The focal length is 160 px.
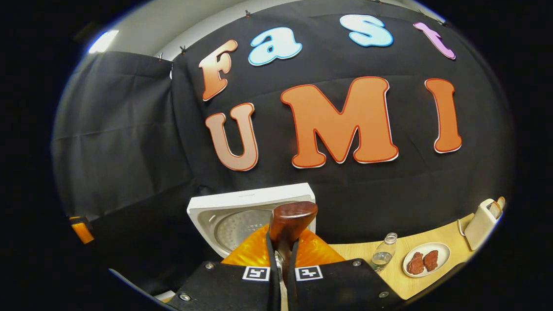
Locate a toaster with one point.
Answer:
(480, 222)

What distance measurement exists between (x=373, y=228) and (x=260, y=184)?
1.600 ft

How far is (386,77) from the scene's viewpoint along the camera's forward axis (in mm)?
338

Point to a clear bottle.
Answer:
(383, 254)

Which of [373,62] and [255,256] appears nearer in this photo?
[255,256]

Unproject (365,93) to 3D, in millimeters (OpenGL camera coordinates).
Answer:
(269, 213, -382)

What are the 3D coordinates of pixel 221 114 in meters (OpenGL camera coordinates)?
(-0.229, 0.190, -0.601)

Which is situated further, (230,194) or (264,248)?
(230,194)

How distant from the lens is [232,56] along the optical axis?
524mm

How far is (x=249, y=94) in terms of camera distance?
1.749 feet

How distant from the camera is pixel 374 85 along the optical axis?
36.4 centimetres

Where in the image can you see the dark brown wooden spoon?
(288, 221)

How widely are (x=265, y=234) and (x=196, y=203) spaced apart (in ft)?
0.54

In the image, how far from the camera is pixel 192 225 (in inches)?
23.85

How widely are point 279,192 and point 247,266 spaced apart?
0.17 meters

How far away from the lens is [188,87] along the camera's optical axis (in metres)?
0.60

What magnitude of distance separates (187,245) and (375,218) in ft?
3.23

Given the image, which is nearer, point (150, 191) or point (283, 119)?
point (283, 119)

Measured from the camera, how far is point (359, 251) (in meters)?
0.41

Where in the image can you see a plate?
[426,259]

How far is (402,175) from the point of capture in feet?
1.25
